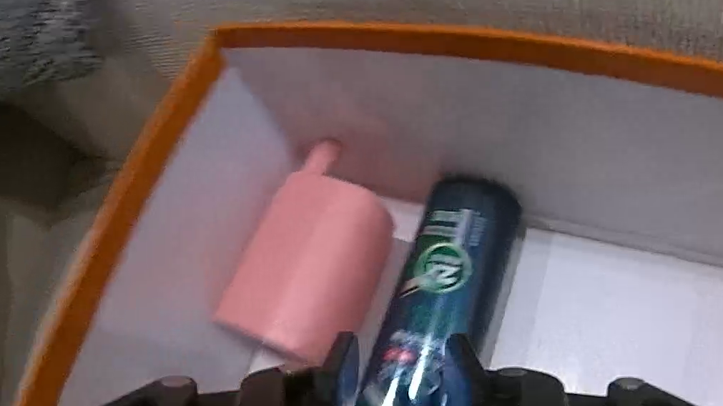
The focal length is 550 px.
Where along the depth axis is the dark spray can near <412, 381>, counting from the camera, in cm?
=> 16.5 cm
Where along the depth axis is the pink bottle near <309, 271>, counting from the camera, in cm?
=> 20.7 cm
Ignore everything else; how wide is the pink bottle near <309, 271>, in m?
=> 0.054 m
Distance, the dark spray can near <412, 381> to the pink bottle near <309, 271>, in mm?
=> 66 mm
